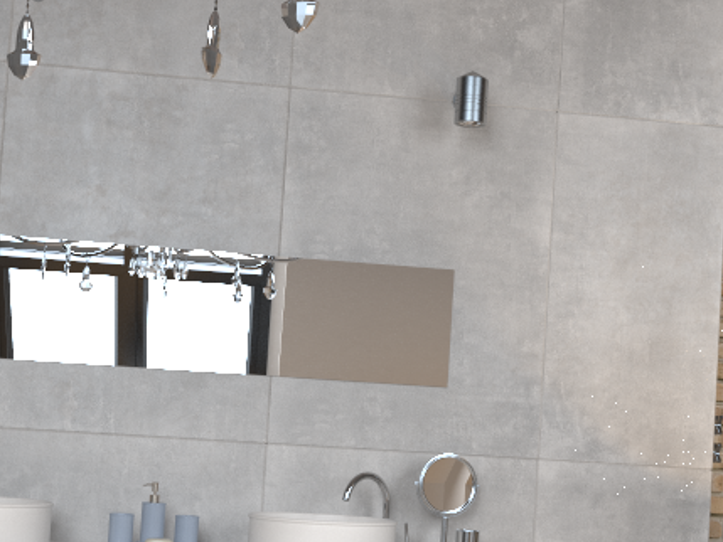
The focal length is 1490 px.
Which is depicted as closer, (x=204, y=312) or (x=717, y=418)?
(x=204, y=312)

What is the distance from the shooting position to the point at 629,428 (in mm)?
4766

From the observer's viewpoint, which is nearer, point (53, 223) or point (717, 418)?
point (53, 223)

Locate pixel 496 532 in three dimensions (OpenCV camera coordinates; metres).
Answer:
(0.43, 0.83, 4.70)

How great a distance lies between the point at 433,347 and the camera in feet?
15.6

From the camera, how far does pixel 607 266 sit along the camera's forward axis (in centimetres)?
482

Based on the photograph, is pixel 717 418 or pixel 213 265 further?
pixel 717 418

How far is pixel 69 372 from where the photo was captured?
466 cm

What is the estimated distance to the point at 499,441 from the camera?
473 centimetres

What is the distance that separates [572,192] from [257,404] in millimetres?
1223

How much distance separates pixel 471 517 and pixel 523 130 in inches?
49.6

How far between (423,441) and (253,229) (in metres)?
0.86

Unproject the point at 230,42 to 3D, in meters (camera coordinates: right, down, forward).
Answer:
(-0.41, -0.72, 4.82)

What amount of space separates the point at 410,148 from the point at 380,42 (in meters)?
0.35

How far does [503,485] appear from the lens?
15.5ft

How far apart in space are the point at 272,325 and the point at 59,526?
89cm

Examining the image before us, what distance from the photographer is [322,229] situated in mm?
4770

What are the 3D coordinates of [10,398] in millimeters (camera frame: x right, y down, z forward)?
(-1070, 392, 4643)

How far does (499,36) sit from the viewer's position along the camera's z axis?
192 inches

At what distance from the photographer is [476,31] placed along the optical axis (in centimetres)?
488

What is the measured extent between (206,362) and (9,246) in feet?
2.28
